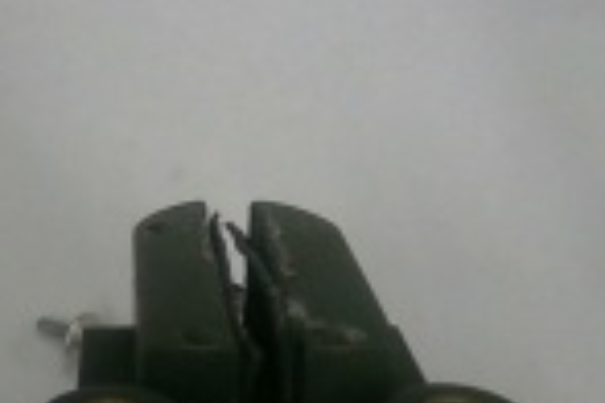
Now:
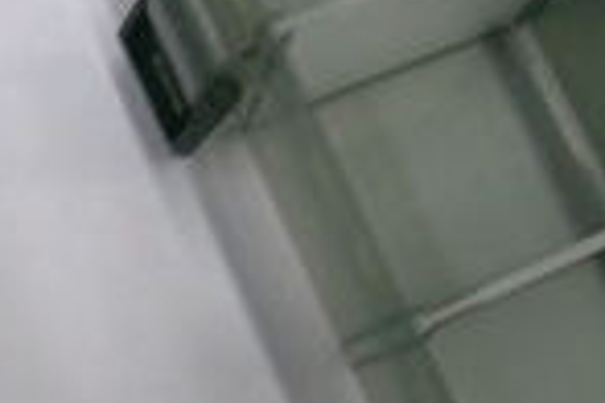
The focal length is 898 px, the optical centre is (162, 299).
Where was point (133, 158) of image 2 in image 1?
out of view
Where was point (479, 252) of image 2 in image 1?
out of view
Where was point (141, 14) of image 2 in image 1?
out of view
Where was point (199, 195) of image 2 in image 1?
out of view
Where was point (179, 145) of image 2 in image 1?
out of view
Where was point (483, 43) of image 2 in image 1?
out of view
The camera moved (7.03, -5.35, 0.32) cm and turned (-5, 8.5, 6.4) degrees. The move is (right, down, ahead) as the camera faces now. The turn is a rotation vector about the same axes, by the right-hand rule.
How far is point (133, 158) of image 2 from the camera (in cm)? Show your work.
In image 1: out of view, so can't triangulate
Depth: about 17.3 cm
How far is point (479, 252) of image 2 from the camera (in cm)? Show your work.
In image 1: out of view, so can't triangulate
Depth: about 17.4 cm
